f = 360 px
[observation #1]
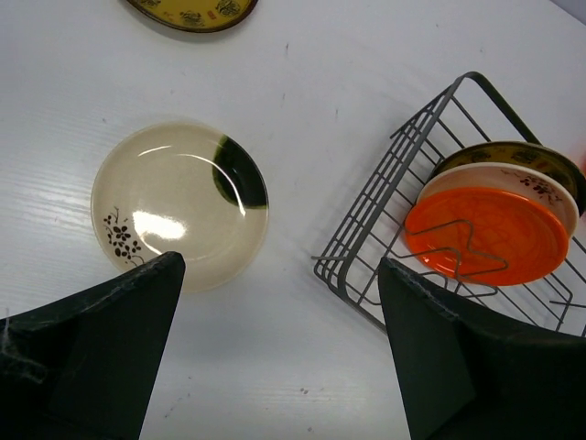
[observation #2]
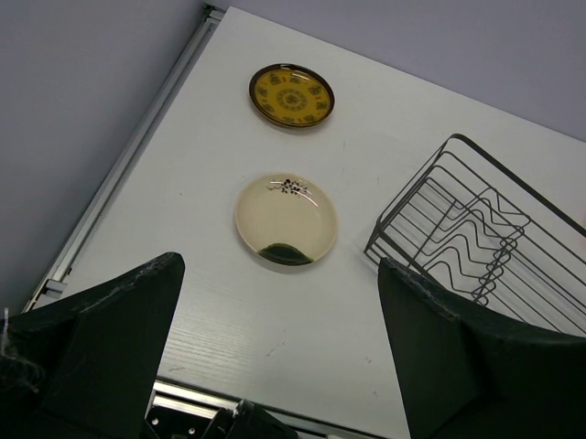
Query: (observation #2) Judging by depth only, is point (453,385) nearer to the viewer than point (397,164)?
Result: yes
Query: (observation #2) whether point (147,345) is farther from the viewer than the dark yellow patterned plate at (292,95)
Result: no
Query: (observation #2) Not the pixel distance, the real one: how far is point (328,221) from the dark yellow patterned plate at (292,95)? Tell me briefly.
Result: Point (328,221) and the dark yellow patterned plate at (292,95) sit about 0.257 meters from each other.
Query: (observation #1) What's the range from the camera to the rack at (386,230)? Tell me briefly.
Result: The rack at (386,230) sits 0.412 meters from the camera.
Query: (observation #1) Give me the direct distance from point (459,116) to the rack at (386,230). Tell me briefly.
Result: The estimated distance from the rack at (386,230) to point (459,116) is 0.198 meters.
